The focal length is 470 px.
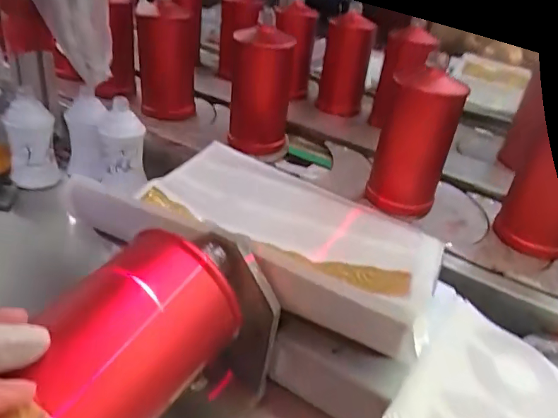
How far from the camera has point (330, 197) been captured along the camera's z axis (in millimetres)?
524

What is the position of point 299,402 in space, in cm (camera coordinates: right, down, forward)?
(1.6, 14.8, 35.9)

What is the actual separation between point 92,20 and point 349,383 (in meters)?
0.449

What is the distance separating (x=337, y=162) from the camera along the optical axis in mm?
726

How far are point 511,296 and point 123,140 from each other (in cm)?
46.3

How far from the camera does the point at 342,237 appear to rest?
18.48 inches

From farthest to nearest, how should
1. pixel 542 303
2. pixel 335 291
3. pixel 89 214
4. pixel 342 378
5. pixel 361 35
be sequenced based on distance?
pixel 361 35
pixel 542 303
pixel 89 214
pixel 342 378
pixel 335 291

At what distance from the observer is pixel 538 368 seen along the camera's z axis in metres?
0.407

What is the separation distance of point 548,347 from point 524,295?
51 millimetres

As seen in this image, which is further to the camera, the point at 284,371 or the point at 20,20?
the point at 20,20

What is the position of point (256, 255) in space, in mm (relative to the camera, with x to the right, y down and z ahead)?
(-16, 33, 329)

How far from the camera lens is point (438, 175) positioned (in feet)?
1.976

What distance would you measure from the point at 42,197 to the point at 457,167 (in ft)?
2.013

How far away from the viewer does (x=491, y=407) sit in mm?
355

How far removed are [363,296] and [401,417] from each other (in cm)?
8.5

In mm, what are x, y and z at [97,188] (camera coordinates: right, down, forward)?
(-142, -16, 367)

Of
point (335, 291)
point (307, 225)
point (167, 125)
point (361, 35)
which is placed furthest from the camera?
point (361, 35)

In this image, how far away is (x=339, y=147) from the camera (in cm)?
73.2

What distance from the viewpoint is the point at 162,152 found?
0.692m

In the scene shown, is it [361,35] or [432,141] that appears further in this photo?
[361,35]

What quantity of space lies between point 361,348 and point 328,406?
5.7 cm

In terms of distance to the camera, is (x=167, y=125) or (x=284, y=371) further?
(x=167, y=125)

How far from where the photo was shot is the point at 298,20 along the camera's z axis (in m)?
0.869
